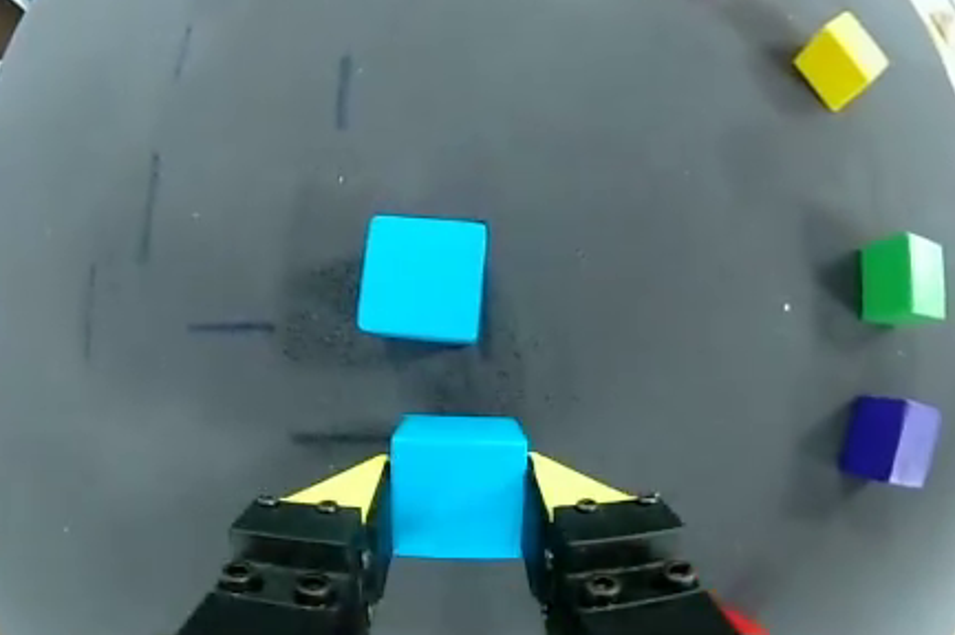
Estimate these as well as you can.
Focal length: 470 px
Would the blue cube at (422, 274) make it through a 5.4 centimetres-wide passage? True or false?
true
